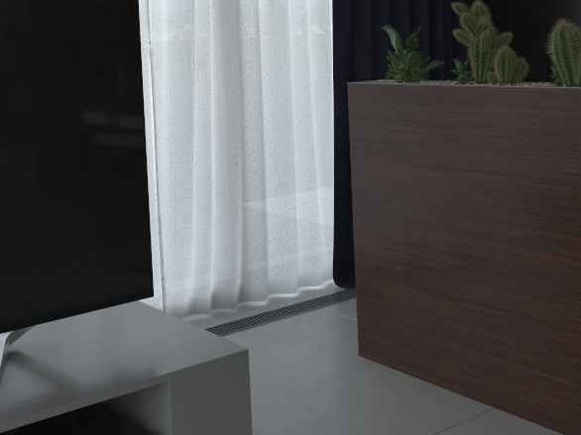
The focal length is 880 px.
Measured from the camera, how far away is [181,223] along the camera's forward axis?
3.53 m

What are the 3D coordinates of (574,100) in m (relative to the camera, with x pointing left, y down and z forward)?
(-0.75, -0.31, 2.37)

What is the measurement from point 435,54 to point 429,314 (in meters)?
1.75

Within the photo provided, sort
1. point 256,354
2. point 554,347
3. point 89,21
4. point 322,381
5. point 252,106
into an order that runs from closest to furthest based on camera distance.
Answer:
point 89,21 → point 554,347 → point 322,381 → point 256,354 → point 252,106

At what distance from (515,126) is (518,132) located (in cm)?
2

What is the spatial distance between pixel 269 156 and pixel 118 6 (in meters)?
2.07

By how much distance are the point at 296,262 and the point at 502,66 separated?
161 centimetres

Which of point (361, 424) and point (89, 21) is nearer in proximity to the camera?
point (89, 21)

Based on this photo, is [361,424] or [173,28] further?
[173,28]

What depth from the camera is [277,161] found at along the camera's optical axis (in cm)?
382

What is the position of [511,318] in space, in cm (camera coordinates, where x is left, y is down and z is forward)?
(-64, 28, 268)

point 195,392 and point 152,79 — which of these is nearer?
point 195,392

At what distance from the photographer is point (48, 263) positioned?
5.78ft

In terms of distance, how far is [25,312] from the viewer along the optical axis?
5.73 ft

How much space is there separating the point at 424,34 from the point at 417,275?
1637mm

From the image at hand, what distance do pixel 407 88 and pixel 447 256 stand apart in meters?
0.54

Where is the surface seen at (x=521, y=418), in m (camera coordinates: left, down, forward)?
(-0.66, 0.57, 2.72)

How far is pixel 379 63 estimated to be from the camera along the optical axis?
4.05m

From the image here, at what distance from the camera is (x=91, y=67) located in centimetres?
175

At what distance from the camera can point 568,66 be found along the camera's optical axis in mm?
2405

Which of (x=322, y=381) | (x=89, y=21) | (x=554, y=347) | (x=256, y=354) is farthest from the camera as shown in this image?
(x=256, y=354)

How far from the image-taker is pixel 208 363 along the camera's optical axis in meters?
1.79

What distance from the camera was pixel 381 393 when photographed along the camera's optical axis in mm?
2903
